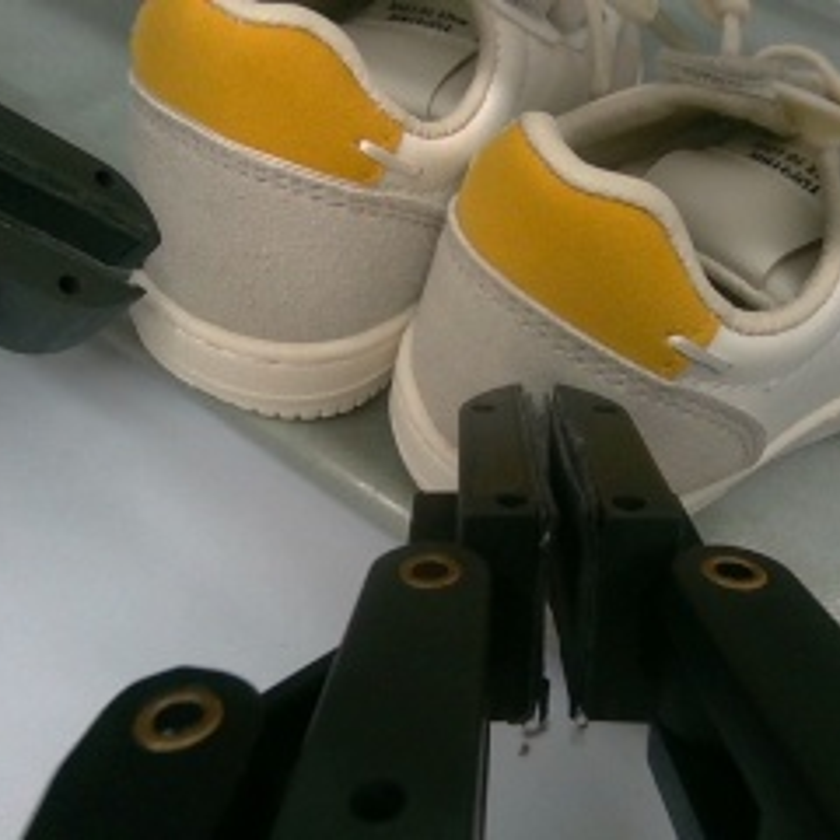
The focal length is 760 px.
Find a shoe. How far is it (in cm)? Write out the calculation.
Pixel: (747, 281)
Opposite edges: (694, 509), (729, 59)
Size in pixels = √((729 − 694)² + (509 − 59)²) = 451 px
Physical size ≈ 6.9 cm
Distance = focal length × physical size / size in pixels = 760 × 6.9 / 451 = 11.6 cm
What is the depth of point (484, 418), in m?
0.10
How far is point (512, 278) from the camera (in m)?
0.10
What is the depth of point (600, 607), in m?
0.08
